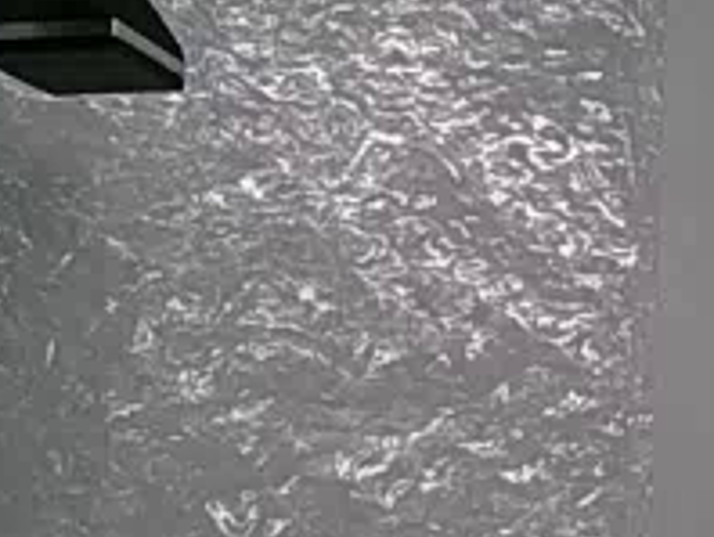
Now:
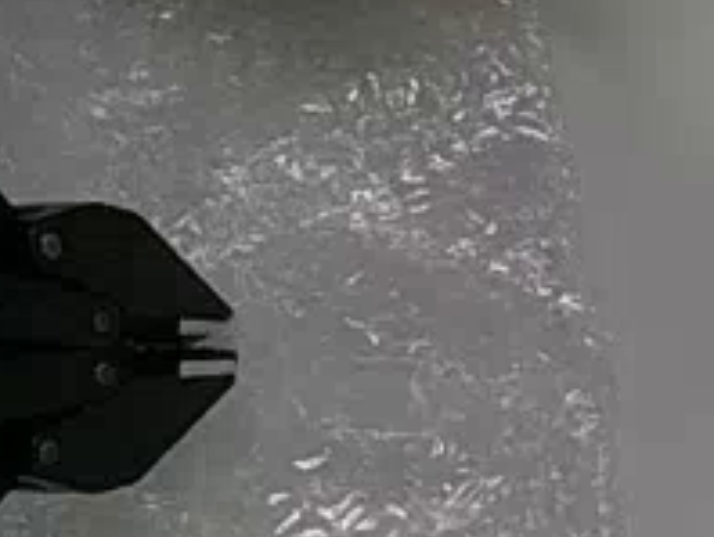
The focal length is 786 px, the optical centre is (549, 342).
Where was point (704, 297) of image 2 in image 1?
out of view
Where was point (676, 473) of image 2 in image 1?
out of view
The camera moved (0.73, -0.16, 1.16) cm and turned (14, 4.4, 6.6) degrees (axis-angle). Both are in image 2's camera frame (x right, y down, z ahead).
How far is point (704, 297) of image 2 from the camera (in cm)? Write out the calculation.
In image 1: out of view, so can't triangulate
Estimated depth ≈ 33.0 cm
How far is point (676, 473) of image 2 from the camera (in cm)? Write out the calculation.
In image 1: out of view, so can't triangulate
Estimated depth ≈ 28.6 cm
